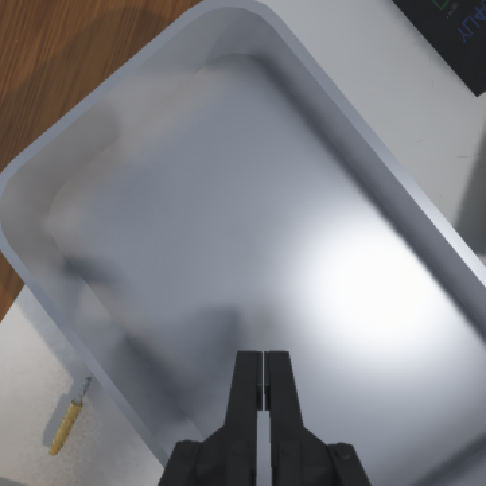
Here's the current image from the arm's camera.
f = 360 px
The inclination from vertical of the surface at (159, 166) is 90 degrees.
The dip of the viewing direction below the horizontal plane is 85 degrees.
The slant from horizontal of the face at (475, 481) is 90 degrees.
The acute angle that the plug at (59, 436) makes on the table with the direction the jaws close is 63 degrees.
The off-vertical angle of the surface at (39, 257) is 0 degrees.
